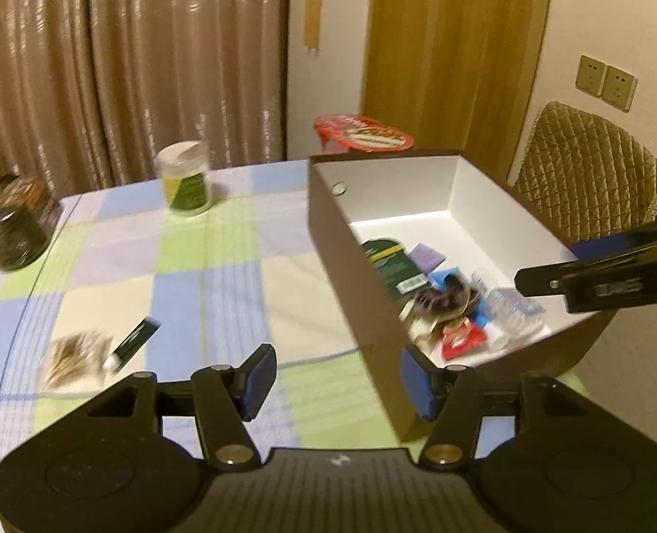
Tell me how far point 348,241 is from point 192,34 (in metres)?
1.316

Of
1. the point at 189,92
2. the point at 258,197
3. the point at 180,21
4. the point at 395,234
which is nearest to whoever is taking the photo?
the point at 395,234

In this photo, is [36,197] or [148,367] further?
[36,197]

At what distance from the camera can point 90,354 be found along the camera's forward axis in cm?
32.0

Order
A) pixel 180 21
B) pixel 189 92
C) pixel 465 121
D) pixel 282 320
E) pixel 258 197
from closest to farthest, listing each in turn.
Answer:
pixel 282 320 → pixel 258 197 → pixel 465 121 → pixel 180 21 → pixel 189 92

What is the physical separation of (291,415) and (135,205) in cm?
47.1

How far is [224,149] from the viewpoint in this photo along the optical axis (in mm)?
1493

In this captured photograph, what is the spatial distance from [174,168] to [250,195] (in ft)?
0.479

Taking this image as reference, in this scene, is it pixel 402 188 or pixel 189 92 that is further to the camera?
pixel 189 92

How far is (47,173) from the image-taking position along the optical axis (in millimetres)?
1202

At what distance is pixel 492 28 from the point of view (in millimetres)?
636

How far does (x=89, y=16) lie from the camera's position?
0.888 metres

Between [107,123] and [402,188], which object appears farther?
[107,123]

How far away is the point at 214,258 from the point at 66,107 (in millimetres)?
1321

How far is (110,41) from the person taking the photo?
1012 mm

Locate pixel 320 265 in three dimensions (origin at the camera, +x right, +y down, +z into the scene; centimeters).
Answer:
(-1.1, -0.2, 47.0)

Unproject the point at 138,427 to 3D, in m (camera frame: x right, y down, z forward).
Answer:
(-0.040, 0.034, 0.062)

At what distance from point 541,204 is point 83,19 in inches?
66.02

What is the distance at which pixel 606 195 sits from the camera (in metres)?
0.585

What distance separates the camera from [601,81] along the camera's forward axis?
0.559m

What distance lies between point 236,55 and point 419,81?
909 millimetres

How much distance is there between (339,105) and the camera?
827 mm

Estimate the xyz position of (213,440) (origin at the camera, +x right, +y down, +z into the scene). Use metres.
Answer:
(-0.024, 0.036, 0.064)
